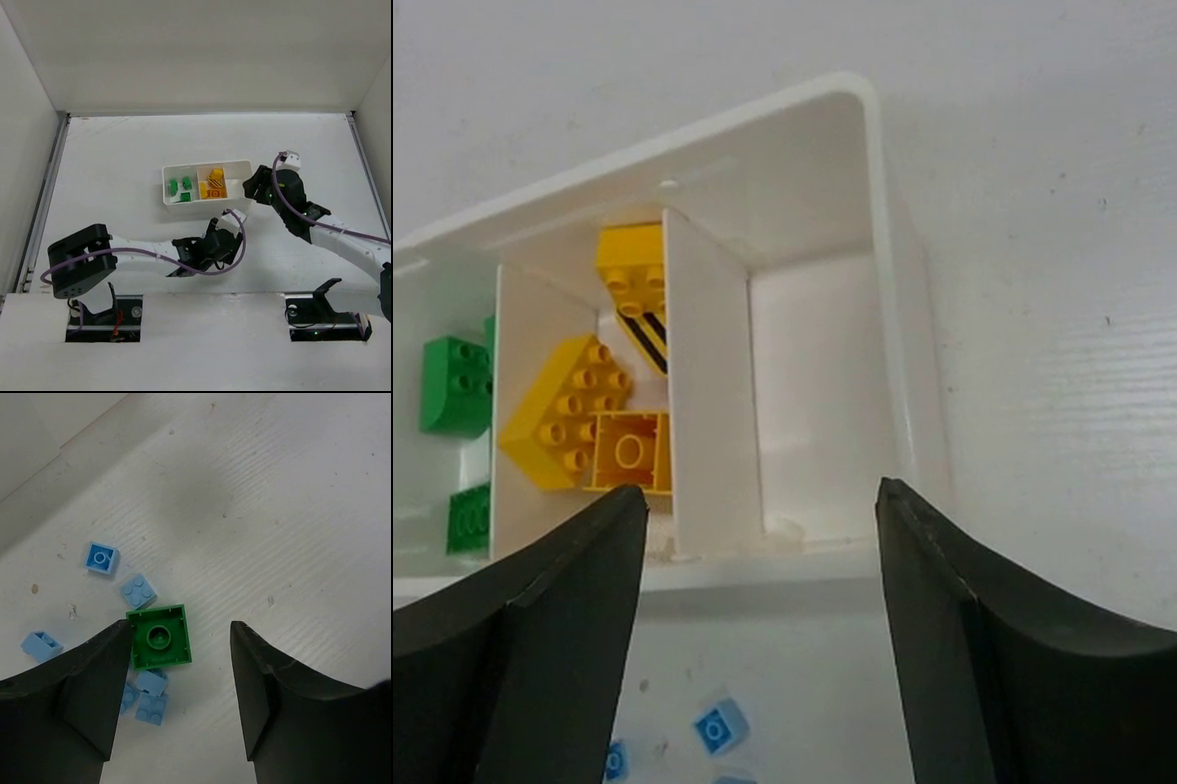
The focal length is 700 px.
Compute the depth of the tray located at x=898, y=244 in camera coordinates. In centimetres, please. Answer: Roughly 20.1cm.
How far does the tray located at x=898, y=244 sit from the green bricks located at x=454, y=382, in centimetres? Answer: They're about 24.8cm apart.
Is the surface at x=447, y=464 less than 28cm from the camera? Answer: No.
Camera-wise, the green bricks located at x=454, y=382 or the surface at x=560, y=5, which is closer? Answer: The green bricks located at x=454, y=382 is closest.
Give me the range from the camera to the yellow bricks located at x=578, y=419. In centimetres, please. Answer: I'd estimate 28.9cm.
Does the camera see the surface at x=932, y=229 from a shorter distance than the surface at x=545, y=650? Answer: No.
